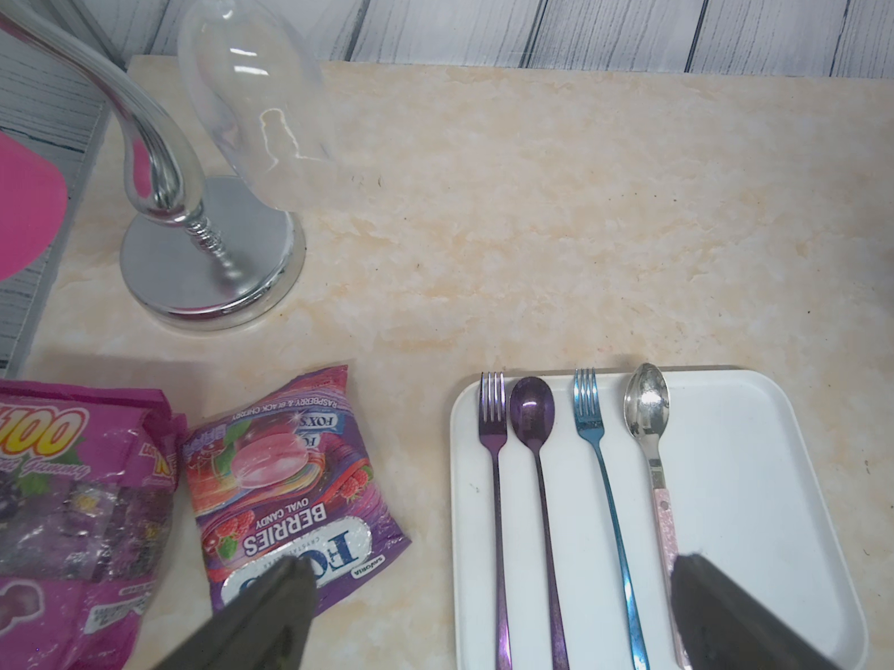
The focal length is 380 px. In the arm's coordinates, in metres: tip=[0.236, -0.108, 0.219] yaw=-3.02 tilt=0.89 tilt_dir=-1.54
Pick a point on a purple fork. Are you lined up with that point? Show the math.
Purple fork: pixel (491, 385)
Going straight down, the gripper lands at: (447, 539)
Offset right in the image ~ 0.032 m
Offset up in the image ~ 0.109 m
Image right, in the arm's axes = (cos(yaw), sin(yaw)) = (cos(-3.02), sin(-3.02)) = (-0.993, -0.121)
Image up, in the arm's axes = (-sin(yaw), cos(yaw)) = (0.121, -0.993)
Move = offset right * image right + offset up * image up = 0.032 * (-0.993, -0.121) + 0.109 * (0.121, -0.993) = (-0.019, -0.112) m
Target = tip + move = (0.236, -0.108) + (-0.019, -0.112) = (0.217, -0.220) m
Distance to move = sqrt((-0.019)**2 + (-0.112)**2) = 0.114 m
Lined up (within 0.02 m)? 0.114 >= 0.02, so no
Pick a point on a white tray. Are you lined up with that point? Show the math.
White tray: pixel (752, 517)
Going straight down, the gripper lands at: (447, 539)
Offset right in the image ~ 0.246 m
Offset up in the image ~ 0.014 m
Image right, in the arm's axes = (cos(yaw), sin(yaw)) = (cos(-3.02), sin(-3.02)) = (-0.993, -0.121)
Image up, in the arm's axes = (-sin(yaw), cos(yaw)) = (0.121, -0.993)
Move = offset right * image right + offset up * image up = 0.246 * (-0.993, -0.121) + 0.014 * (0.121, -0.993) = (-0.243, -0.044) m
Target = tip + move = (0.236, -0.108) + (-0.243, -0.044) = (-0.007, -0.152) m
Distance to move = sqrt((-0.243)**2 + (-0.044)**2) = 0.247 m
Lined up (within 0.02 m)? 0.247 >= 0.02, so no
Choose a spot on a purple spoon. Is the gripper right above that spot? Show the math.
Purple spoon: pixel (532, 399)
Going straight down, the gripper lands at: (447, 539)
Offset right in the image ~ 0.065 m
Offset up in the image ~ 0.097 m
Image right, in the arm's axes = (cos(yaw), sin(yaw)) = (cos(-3.02), sin(-3.02)) = (-0.993, -0.121)
Image up, in the arm's axes = (-sin(yaw), cos(yaw)) = (0.121, -0.993)
Move = offset right * image right + offset up * image up = 0.065 * (-0.993, -0.121) + 0.097 * (0.121, -0.993) = (-0.053, -0.104) m
Target = tip + move = (0.236, -0.108) + (-0.053, -0.104) = (0.183, -0.212) m
Distance to move = sqrt((-0.053)**2 + (-0.104)**2) = 0.117 m
Lined up (within 0.02 m)? 0.117 >= 0.02, so no
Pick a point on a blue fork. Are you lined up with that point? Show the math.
Blue fork: pixel (586, 392)
Going straight down, the gripper lands at: (447, 539)
Offset right in the image ~ 0.114 m
Offset up in the image ~ 0.106 m
Image right, in the arm's axes = (cos(yaw), sin(yaw)) = (cos(-3.02), sin(-3.02)) = (-0.993, -0.121)
Image up, in the arm's axes = (-sin(yaw), cos(yaw)) = (0.121, -0.993)
Move = offset right * image right + offset up * image up = 0.114 * (-0.993, -0.121) + 0.106 * (0.121, -0.993) = (-0.100, -0.119) m
Target = tip + move = (0.236, -0.108) + (-0.100, -0.119) = (0.136, -0.227) m
Distance to move = sqrt((-0.100)**2 + (-0.119)**2) = 0.155 m
Lined up (within 0.02 m)? 0.155 >= 0.02, so no
